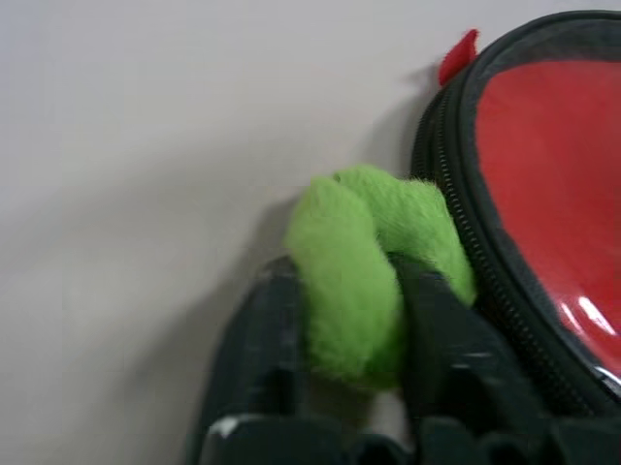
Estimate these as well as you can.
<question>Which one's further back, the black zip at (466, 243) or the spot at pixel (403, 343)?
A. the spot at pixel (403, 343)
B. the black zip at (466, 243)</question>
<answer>B</answer>
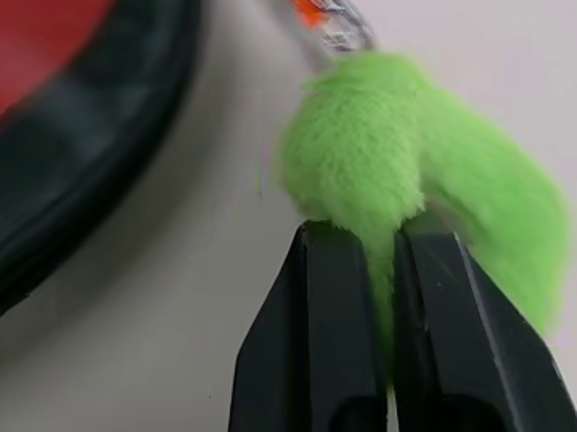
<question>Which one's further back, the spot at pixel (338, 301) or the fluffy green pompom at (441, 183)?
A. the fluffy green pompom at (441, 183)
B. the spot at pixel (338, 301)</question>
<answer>A</answer>
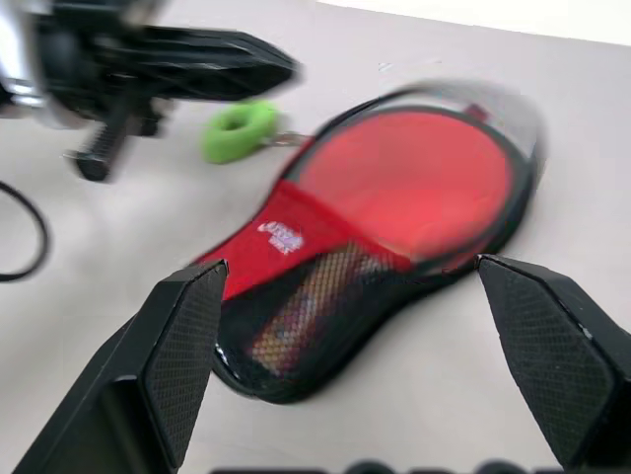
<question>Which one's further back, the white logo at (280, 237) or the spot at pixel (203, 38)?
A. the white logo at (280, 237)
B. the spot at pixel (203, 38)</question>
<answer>A</answer>
